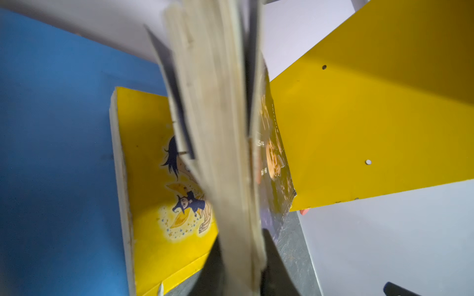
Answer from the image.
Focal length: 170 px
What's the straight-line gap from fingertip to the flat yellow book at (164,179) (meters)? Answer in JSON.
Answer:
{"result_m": 0.078}
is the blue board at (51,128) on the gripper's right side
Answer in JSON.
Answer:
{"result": false}
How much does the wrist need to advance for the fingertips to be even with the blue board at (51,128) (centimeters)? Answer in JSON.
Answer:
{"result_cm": 4.7}
